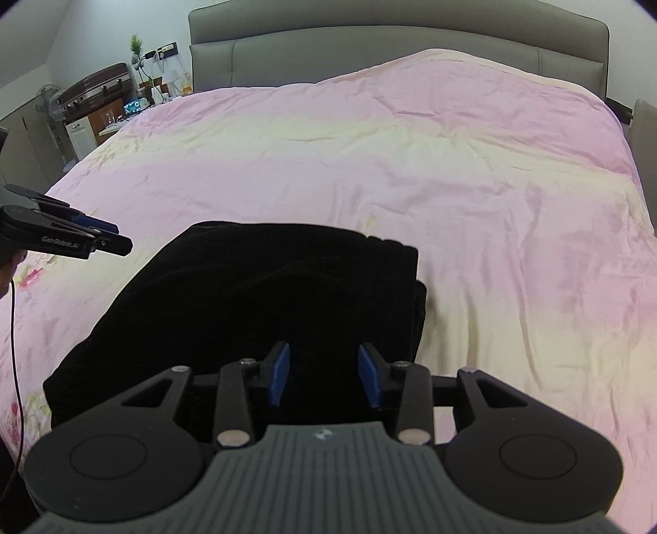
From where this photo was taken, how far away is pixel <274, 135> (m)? 0.653 metres
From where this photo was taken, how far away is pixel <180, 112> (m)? 0.906 metres
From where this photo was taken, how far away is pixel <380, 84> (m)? 0.810 metres
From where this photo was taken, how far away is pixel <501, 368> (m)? 0.246 metres
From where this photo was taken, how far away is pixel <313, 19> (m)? 1.021 metres
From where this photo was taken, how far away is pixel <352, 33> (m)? 1.002 metres
